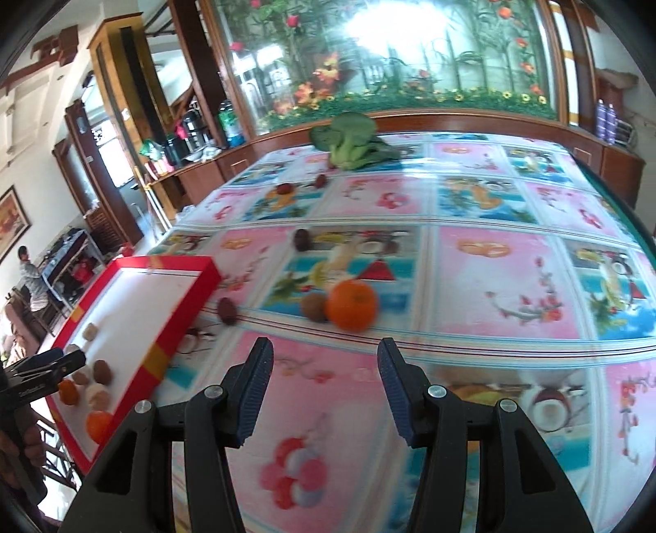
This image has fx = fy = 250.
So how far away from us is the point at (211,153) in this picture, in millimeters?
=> 1291 mm
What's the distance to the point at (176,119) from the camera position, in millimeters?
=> 1522 mm
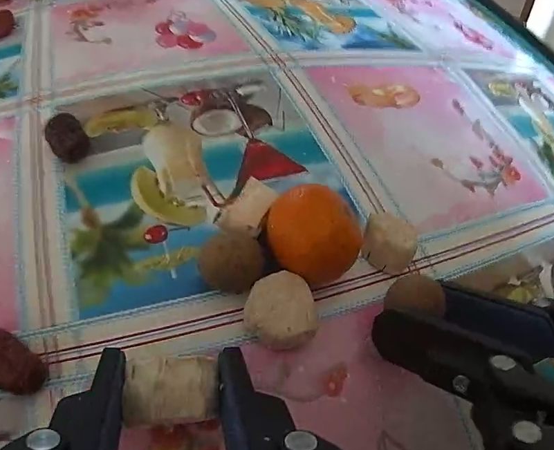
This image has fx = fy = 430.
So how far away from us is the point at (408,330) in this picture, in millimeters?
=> 125 mm
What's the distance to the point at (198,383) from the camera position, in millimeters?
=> 104 mm
